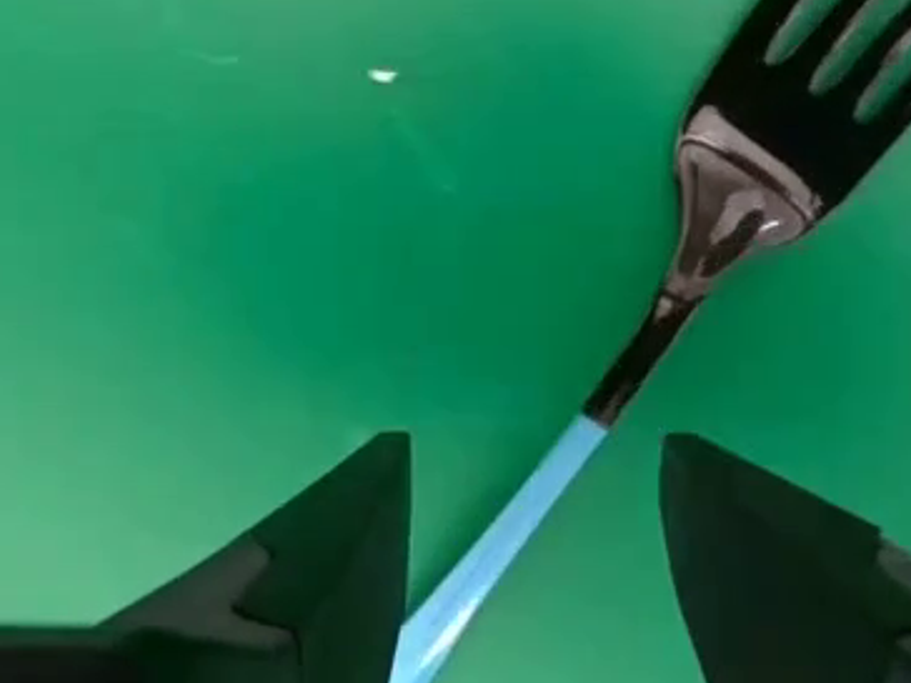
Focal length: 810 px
### For a student exercise: find the displacement, in the gripper frame, from the fingertips to the light-blue handle @ column 496, row 554.
A) left by 0.5 centimetres, up by 2.7 centimetres and forward by 1.5 centimetres
B) left by 0.5 centimetres, down by 2.7 centimetres and forward by 1.5 centimetres
B

